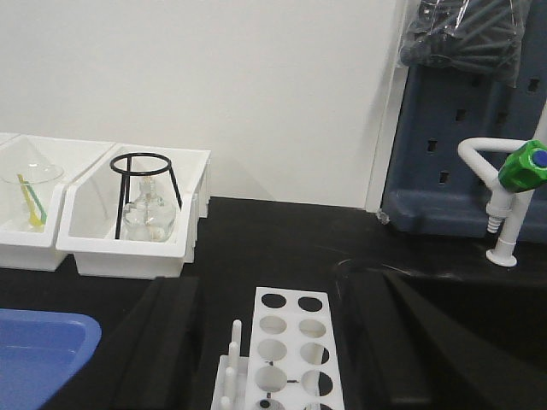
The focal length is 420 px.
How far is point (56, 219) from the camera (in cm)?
52.2
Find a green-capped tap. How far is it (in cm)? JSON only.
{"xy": [523, 172], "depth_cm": 40.8}
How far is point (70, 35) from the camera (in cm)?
69.0
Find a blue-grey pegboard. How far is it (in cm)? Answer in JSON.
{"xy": [433, 196], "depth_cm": 74.9}
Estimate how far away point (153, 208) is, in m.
0.607
